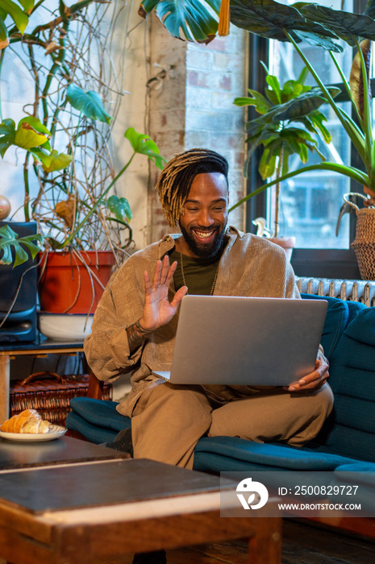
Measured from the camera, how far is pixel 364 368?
203cm

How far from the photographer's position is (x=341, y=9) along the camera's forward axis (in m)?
2.81

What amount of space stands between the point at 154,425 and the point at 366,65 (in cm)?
155

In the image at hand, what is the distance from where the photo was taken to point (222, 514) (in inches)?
40.6

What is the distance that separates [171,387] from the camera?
188 cm

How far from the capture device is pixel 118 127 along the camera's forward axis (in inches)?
131

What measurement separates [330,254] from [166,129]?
954mm

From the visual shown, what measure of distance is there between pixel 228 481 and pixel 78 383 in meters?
1.59

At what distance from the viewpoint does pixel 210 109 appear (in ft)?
10.6

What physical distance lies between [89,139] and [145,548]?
97.2 inches

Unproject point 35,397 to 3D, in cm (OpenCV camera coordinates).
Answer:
(-55, 41, 251)

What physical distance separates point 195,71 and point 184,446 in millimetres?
1961

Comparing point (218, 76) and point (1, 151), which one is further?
point (218, 76)

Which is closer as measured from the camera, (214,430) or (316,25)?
(214,430)

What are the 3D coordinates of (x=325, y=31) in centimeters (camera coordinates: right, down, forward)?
(47, -85, 238)

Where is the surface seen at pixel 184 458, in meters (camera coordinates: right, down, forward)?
(-0.01, 0.45, 1.78)

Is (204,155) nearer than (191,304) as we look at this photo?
No

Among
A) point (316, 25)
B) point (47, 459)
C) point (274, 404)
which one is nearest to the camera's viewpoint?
point (47, 459)

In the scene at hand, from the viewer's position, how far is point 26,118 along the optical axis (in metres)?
2.42

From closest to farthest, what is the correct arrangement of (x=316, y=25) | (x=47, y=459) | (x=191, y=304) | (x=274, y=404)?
(x=47, y=459)
(x=191, y=304)
(x=274, y=404)
(x=316, y=25)

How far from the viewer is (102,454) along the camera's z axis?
4.40 feet

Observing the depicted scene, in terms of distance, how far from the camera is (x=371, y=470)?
5.12ft

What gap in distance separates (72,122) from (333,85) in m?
1.16
